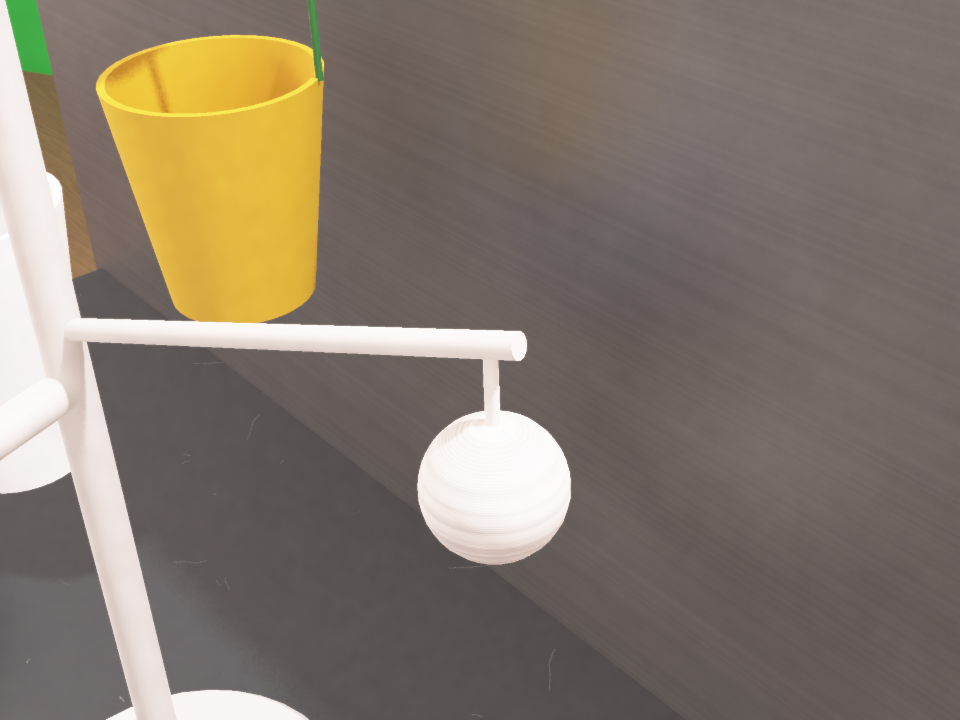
Seen from the camera, the cup at (x=224, y=169) lies at a depth of 469mm.
The distance of the cup at (x=224, y=169) from the ball at (x=494, y=488) is about 211mm.
As for pixel (x=51, y=179) and pixel (x=443, y=532), the farther away is pixel (x=51, y=179).
The segment joining pixel (x=536, y=561) and pixel (x=51, y=179) has a length of 296mm.
